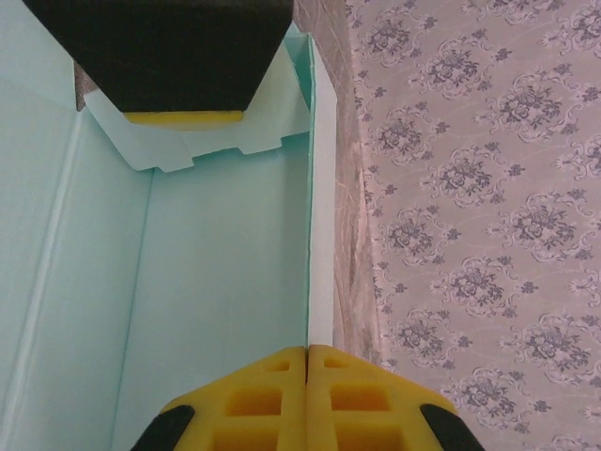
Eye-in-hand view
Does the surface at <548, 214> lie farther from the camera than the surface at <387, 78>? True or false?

false

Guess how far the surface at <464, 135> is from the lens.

15.0 inches, roughly.

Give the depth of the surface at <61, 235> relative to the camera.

Its depth is about 5.6 inches.

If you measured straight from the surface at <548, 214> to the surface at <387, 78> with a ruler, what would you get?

roughly 8.9 inches

